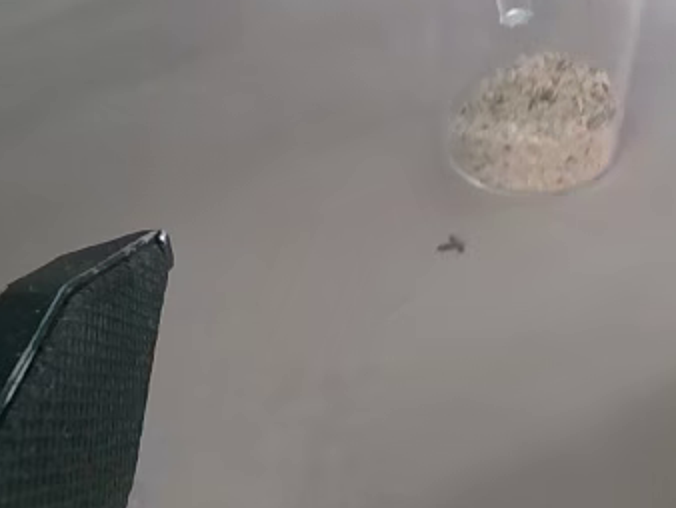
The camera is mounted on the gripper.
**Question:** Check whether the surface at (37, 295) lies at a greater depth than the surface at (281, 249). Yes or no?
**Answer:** no

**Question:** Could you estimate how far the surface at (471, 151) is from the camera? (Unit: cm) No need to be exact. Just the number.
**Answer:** 26

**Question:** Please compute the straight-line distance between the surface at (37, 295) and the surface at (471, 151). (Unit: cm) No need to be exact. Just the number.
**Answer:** 20

